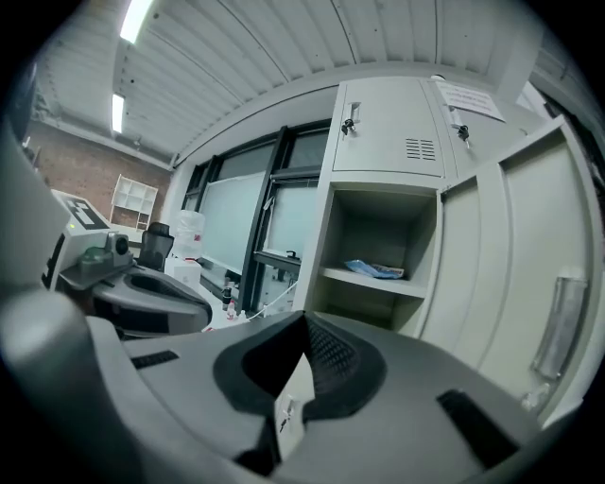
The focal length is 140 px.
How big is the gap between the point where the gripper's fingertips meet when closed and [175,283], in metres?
0.138

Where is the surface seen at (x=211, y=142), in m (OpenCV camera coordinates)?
(-1.641, -1.744, 1.929)

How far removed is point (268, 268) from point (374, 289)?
1.191 m

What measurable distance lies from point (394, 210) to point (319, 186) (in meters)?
0.301

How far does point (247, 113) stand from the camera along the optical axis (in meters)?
1.418

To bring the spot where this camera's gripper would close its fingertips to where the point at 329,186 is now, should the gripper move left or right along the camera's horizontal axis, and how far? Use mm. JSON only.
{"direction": "right", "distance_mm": 65}

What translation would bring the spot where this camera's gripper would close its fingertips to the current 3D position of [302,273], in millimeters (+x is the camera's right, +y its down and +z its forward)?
(1, 20, 222)

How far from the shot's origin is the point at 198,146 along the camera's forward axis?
2.034 meters

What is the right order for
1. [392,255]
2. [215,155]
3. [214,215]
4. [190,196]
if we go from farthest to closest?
1. [190,196]
2. [215,155]
3. [214,215]
4. [392,255]

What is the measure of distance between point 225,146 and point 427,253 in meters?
2.959

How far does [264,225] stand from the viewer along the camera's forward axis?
140.1 centimetres

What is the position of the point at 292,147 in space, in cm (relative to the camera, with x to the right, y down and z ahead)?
(-15.6, -114.0, 154.4)

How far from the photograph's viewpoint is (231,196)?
1824 millimetres

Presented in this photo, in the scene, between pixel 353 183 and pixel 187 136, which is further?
pixel 187 136

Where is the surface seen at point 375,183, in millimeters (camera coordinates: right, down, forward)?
(155, -129, 286)

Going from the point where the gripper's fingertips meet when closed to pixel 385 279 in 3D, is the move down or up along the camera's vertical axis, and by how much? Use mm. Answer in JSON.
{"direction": "down", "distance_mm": 45}

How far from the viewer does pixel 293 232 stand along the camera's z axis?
4.203 feet

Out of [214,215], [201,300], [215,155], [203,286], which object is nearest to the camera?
[201,300]

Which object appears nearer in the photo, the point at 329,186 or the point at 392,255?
the point at 329,186

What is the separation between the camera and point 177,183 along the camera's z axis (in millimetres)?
2436

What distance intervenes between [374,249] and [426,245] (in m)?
0.316

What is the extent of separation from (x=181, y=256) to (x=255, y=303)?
897mm

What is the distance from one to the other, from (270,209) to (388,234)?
112.8 cm

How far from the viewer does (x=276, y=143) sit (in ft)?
4.826

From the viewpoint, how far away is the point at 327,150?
347mm

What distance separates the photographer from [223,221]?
1.810 metres
